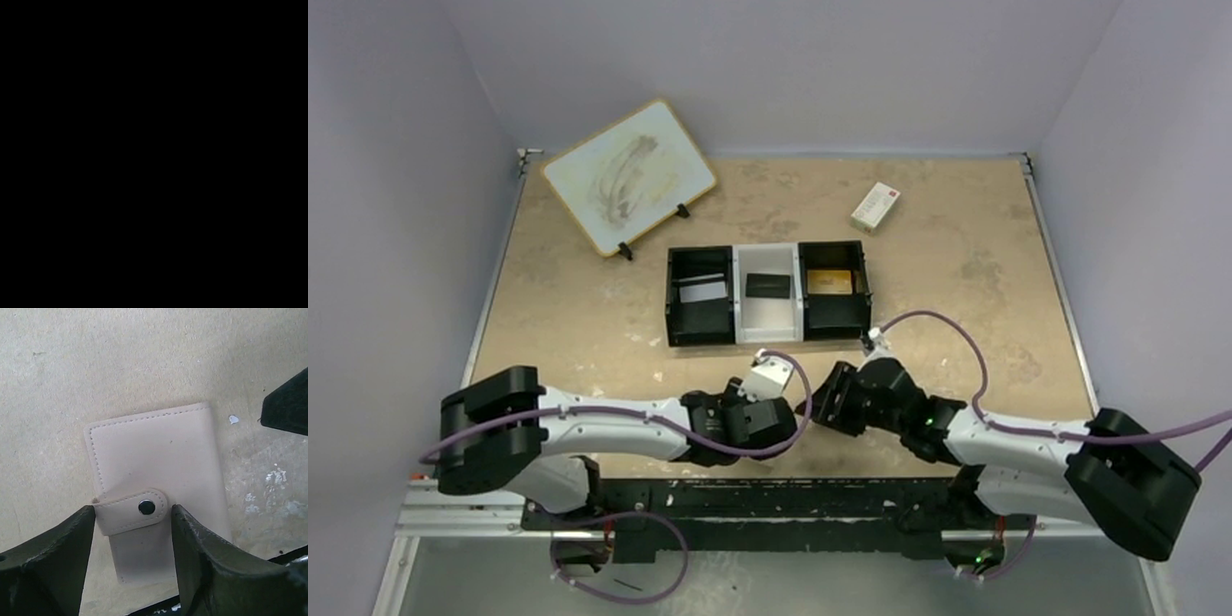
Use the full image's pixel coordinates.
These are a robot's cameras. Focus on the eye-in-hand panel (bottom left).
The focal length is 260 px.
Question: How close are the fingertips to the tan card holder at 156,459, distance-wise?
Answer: Approx. 33 mm.

